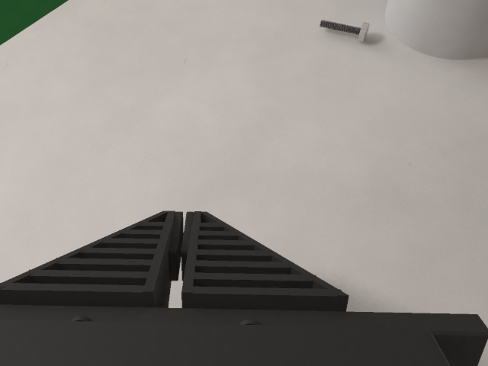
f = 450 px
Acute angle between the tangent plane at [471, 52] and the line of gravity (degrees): 0
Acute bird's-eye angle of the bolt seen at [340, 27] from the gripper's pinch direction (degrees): 25
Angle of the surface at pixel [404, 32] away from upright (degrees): 0
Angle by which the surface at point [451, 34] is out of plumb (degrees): 0
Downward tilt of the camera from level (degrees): 57
